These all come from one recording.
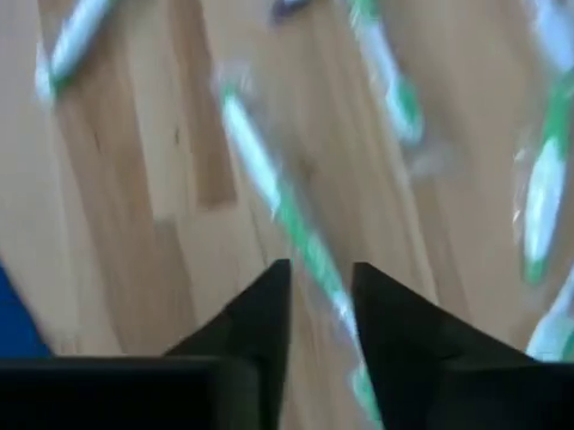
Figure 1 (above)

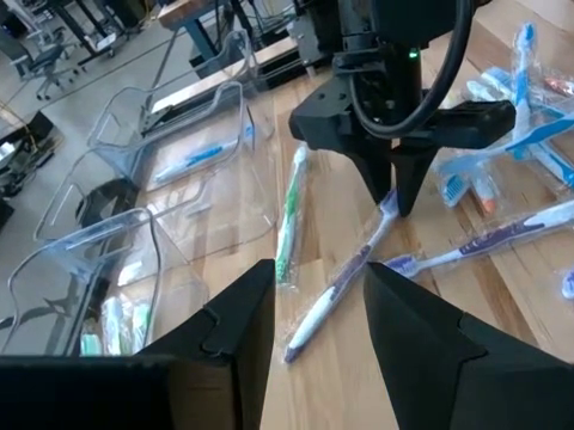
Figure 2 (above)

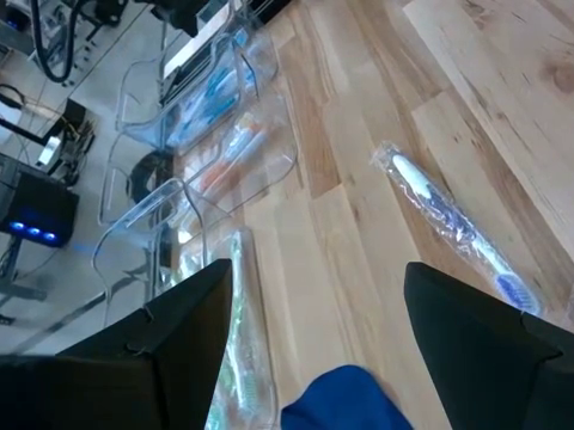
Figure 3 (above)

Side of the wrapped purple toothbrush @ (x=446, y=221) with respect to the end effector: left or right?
Right.

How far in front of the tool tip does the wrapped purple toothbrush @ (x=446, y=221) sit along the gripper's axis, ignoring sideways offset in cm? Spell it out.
Nineteen centimetres.

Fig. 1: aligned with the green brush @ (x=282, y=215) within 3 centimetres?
Yes.

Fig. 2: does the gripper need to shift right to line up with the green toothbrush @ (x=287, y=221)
No.

